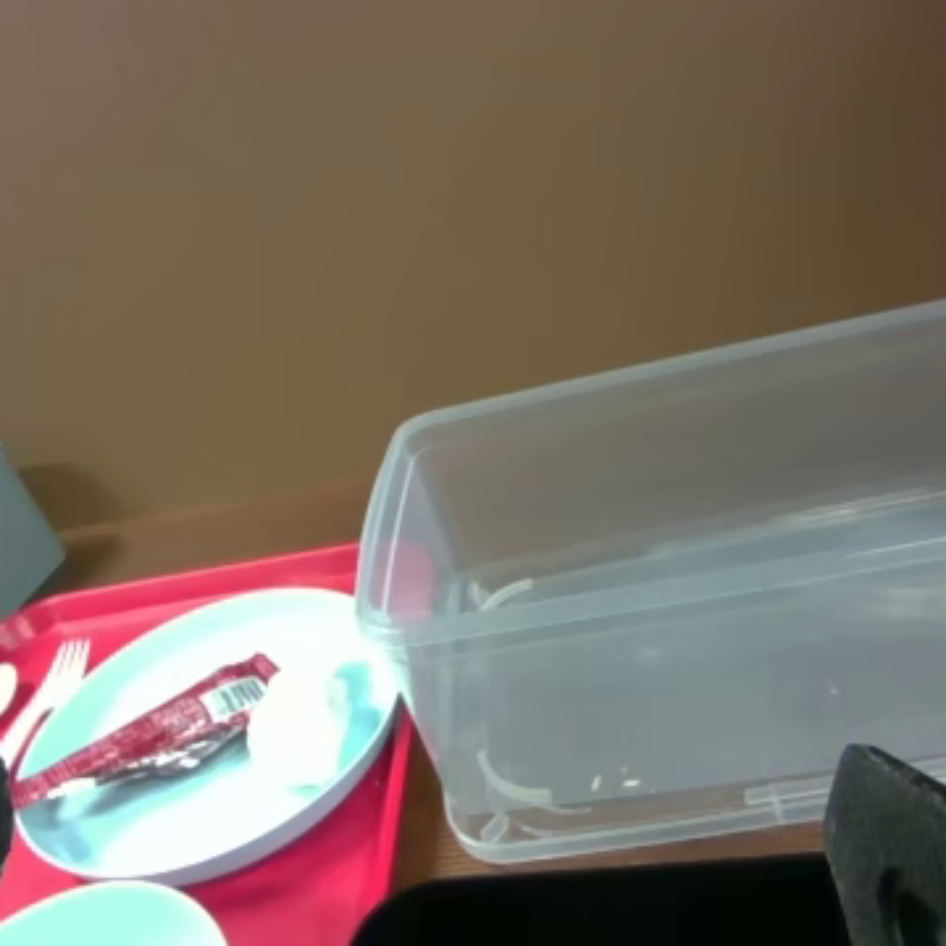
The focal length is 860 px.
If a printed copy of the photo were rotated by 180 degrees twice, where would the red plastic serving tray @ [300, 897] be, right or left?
left

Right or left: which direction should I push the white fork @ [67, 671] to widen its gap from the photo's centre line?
left

